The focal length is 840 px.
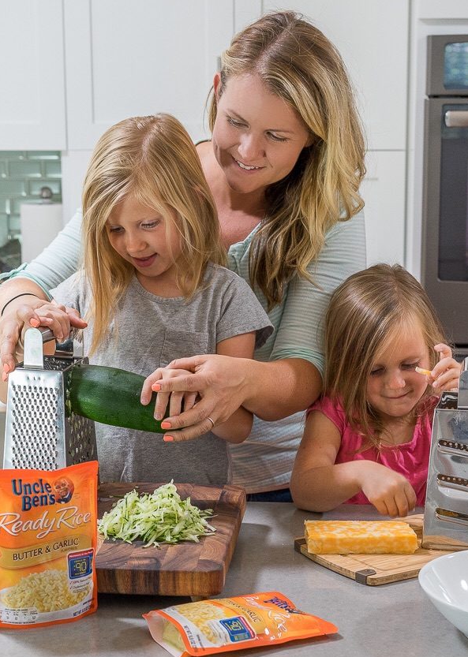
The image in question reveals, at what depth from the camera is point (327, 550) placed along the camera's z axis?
106 cm

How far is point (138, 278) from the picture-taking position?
1.34 metres

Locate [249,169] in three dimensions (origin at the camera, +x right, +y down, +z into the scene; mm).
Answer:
(25, -253, 1328)

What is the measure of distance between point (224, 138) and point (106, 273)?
29 centimetres

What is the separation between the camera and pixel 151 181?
1.20 metres

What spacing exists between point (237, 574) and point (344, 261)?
0.63 metres

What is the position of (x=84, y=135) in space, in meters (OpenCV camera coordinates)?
(-0.44, -0.57, 2.44)

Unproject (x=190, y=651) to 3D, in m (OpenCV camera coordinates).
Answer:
(-0.04, 0.31, 0.81)

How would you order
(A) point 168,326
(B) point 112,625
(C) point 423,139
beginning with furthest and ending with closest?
(C) point 423,139 > (A) point 168,326 > (B) point 112,625

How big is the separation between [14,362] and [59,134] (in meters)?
1.49

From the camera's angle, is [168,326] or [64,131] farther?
[64,131]

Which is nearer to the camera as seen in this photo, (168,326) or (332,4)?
(168,326)

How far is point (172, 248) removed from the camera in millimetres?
1251

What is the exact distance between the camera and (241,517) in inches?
43.9

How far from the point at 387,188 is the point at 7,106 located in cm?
114

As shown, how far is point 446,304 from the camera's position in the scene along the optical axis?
2.32 meters

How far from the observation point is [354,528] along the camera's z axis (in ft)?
3.57

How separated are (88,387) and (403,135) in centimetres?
162

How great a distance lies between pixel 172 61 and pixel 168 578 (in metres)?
1.80

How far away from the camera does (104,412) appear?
1.02 metres

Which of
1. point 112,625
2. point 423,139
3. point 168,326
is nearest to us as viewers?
point 112,625

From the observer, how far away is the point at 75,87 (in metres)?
2.42

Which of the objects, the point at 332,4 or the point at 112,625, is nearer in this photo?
the point at 112,625
